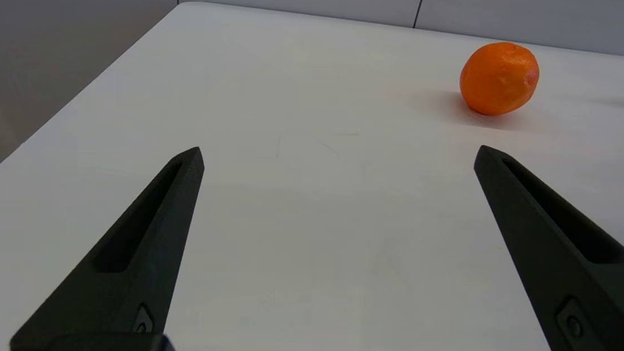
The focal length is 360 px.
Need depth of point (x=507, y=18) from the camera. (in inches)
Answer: 23.7
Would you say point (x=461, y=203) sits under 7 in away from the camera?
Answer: no
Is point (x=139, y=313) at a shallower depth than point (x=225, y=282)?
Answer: yes
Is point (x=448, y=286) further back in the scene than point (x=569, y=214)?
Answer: yes
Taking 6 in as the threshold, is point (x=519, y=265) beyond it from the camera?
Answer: no
